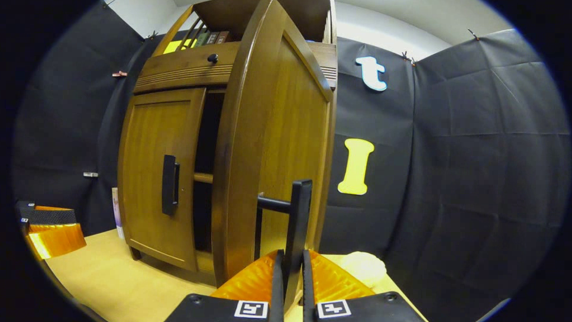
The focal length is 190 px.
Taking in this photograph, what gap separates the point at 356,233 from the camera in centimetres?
93.3

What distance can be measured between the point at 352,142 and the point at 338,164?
0.152m

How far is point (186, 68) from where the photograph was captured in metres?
0.374

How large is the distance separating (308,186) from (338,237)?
980 mm

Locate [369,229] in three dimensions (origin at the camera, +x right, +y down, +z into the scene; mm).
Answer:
(470, 436, 929)

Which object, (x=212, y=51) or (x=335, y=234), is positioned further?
(x=335, y=234)

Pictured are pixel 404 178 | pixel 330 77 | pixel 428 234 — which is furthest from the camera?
pixel 404 178

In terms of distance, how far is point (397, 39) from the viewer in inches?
40.10

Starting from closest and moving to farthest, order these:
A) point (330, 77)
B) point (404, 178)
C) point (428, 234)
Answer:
point (330, 77) → point (428, 234) → point (404, 178)

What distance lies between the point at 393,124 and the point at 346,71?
426 millimetres

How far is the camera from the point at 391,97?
0.915m

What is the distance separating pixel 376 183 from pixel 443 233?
48.2cm

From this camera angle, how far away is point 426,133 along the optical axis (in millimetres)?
813

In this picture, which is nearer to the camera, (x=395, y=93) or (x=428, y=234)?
(x=428, y=234)

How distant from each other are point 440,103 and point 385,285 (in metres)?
1.001

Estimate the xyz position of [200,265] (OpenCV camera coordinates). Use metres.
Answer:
(-0.237, 0.322, 0.406)

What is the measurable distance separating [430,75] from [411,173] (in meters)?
0.705

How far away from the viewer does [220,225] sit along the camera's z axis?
0.112 metres

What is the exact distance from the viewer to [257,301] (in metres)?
0.064

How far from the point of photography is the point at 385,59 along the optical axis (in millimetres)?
944

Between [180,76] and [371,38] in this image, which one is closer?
[180,76]

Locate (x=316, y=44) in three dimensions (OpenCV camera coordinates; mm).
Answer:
(71, -318, 368)

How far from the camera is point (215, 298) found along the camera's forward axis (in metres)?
0.062
